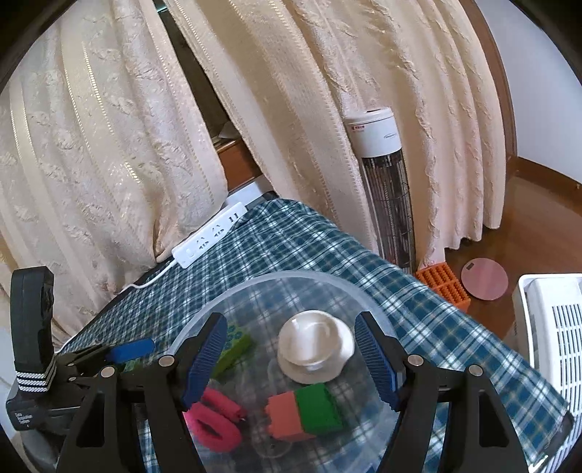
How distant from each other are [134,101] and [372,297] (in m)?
0.587

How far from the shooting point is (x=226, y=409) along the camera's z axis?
0.488 ft

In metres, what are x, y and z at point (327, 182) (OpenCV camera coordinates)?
(0.076, -0.162, 0.476)

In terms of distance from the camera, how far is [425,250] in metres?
0.800

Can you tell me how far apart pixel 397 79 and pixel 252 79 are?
0.411 metres

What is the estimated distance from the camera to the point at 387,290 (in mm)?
195

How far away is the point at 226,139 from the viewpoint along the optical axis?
1.593 feet

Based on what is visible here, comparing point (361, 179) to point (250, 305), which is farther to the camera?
point (361, 179)

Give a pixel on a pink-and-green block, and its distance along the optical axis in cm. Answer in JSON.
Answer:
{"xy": [303, 412], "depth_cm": 11.5}

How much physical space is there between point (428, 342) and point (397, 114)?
2.196ft

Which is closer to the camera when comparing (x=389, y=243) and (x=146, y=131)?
(x=146, y=131)

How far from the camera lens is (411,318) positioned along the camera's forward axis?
0.163m

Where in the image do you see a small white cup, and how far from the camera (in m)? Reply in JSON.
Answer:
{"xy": [314, 346], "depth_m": 0.166}

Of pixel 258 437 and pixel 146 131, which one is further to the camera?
pixel 146 131

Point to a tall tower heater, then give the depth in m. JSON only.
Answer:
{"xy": [385, 189], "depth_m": 0.507}

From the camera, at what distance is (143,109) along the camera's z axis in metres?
0.265

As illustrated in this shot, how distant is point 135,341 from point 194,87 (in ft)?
1.869

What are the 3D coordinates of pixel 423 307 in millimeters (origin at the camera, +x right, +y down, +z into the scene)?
(111, 44, 163)

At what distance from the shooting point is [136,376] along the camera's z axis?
0.208ft

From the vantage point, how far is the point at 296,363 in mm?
154
